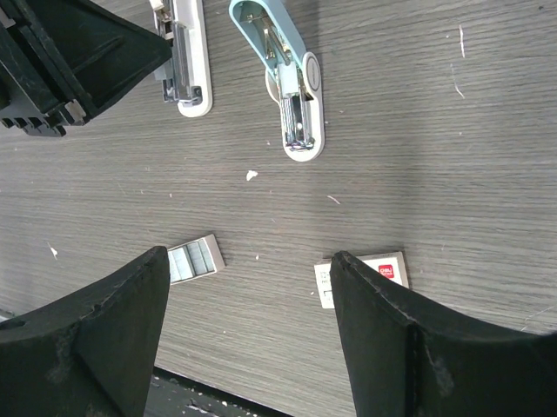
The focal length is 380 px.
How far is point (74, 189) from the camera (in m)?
0.388
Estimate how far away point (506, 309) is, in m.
0.210
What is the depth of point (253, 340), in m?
0.305
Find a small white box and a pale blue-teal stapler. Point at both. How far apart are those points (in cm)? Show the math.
Small white box: pixel (387, 262), depth ~ 22.4 cm
Pale blue-teal stapler: pixel (259, 16), depth ~ 19.2 cm
Difference across the image ~ 15.1 cm
Depth difference = 22.4 - 19.2 = 3.2 cm
Distance = sqrt(difference across the image**2 + depth difference**2) = sqrt(15.1**2 + 3.2**2) = 15.4 cm
